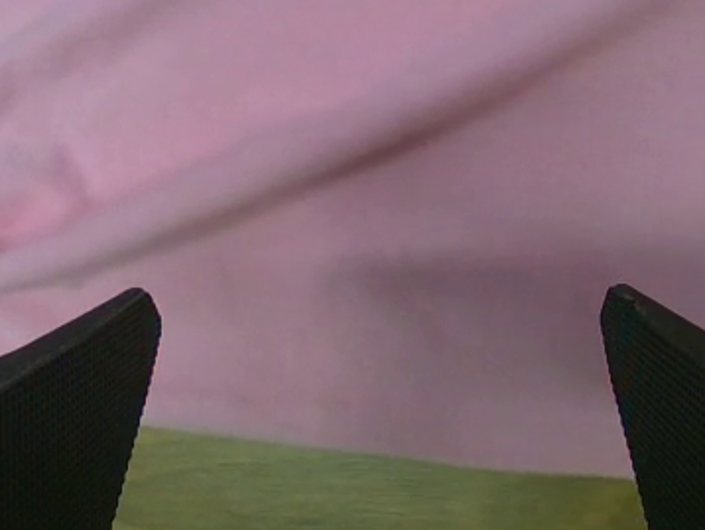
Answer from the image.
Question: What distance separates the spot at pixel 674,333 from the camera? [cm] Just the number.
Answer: 11.3

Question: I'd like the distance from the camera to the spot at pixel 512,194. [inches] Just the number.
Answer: 7.4

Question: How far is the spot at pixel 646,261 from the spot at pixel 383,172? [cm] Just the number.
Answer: 6.9

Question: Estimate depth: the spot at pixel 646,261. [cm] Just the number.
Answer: 18.0

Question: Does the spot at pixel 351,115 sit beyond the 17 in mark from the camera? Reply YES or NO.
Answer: NO

